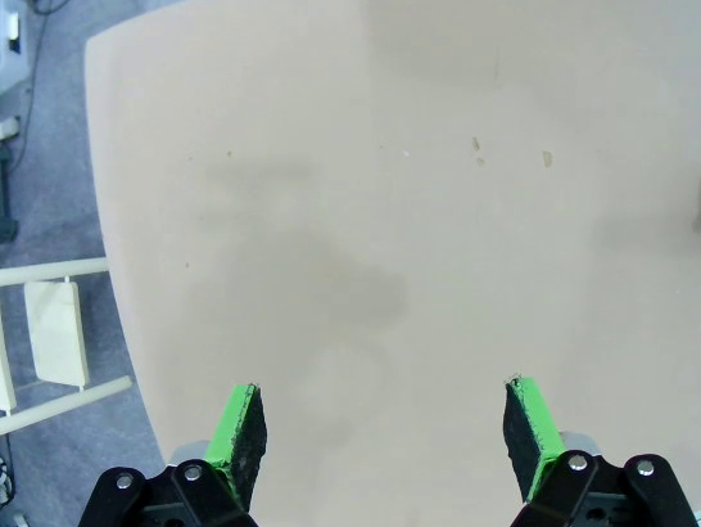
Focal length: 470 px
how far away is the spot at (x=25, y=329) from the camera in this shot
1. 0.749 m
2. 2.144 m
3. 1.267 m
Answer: 3
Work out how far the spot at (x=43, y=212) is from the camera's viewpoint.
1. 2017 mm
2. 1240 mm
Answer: 2
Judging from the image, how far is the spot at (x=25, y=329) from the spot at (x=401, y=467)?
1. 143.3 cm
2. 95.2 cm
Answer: 1
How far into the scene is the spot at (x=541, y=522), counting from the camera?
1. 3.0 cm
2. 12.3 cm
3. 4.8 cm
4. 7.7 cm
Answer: 4
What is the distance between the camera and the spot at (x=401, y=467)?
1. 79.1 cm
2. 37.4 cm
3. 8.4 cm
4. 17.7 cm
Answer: 2
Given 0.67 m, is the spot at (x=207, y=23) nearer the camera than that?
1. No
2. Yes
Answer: 2
